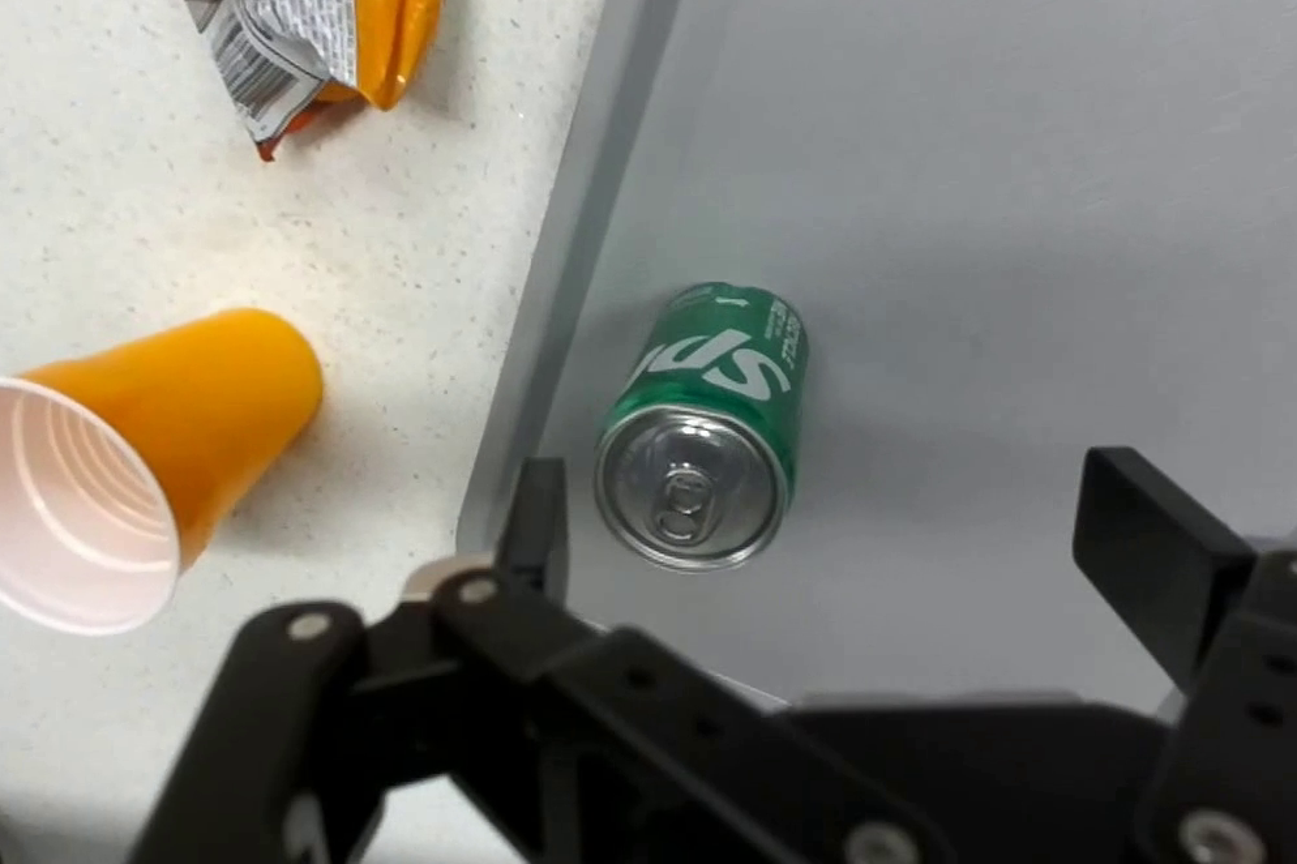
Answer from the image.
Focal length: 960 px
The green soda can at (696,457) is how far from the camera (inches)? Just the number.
10.1
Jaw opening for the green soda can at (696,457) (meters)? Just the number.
0.053
